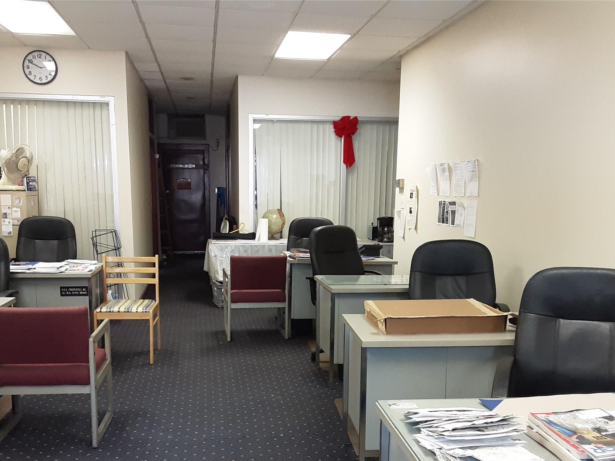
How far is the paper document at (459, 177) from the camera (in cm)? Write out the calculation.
Opposite edges: (458, 162), (458, 196)
Real size ≈ 28.2 cm
Size in pixels = 196 - 162 = 34 px
Focal length ≈ 650 px
Depth = focal length · real size / size in pixels = 650 · 28.2 / 34 = 539.1 cm
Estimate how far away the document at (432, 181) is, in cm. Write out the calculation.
Opposite edges: (431, 164), (434, 196)
Real size ≈ 28.3 cm
Size in pixels = √((434 - 431)² + (196 - 164)²) = 32 px
Depth = focal length · real size / size in pixels = 650 · 28.3 / 32 = 574.8 cm
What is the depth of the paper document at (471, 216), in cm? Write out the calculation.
Opposite edges: (471, 199), (469, 237)
Real size ≈ 28.7 cm
Size in pixels = √((471 - 469)² + (237 - 199)²) = 38 px
Depth = focal length · real size / size in pixels = 650 · 28.7 / 38 = 490.9 cm
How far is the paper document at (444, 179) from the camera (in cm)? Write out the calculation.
Opposite edges: (442, 162), (445, 196)
Real size ≈ 29.2 cm
Size in pixels = √((445 - 442)² + (196 - 162)²) = 34 px
Depth = focal length · real size / size in pixels = 650 · 29.2 / 34 = 558.2 cm
